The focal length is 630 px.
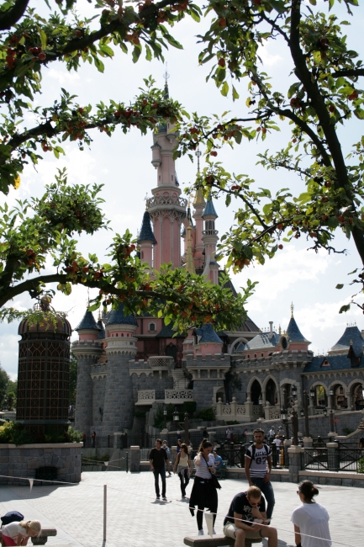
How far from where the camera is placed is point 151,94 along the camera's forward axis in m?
8.56

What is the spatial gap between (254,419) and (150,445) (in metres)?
6.88

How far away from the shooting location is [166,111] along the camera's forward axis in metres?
8.50

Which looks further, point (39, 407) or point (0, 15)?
point (39, 407)

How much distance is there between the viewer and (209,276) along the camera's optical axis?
51.1 metres

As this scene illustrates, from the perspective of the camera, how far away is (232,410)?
4078 centimetres

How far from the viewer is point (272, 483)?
1939 cm

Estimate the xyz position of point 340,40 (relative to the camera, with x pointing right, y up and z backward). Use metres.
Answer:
(1.76, 2.57, -6.93)

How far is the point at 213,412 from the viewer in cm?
4134

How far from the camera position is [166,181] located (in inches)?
2100

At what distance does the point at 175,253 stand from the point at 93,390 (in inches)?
517

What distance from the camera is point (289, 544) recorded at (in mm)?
9125

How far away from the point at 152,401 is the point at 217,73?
38055 mm

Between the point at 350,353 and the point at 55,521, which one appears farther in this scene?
the point at 350,353

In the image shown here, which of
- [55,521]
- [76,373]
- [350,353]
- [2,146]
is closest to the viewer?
[2,146]

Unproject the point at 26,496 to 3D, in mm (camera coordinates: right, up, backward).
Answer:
(-3964, -5690, -16000)

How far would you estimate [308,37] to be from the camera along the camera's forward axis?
248 inches

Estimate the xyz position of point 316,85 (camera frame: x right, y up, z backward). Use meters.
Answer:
(1.46, 2.03, -6.80)

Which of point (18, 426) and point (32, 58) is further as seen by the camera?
point (18, 426)

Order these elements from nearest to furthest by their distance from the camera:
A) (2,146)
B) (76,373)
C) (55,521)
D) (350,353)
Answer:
(2,146) → (55,521) → (350,353) → (76,373)

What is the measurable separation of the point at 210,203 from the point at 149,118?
44.9m

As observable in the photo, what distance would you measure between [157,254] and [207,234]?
15.5 ft

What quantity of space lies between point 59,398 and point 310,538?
15809mm
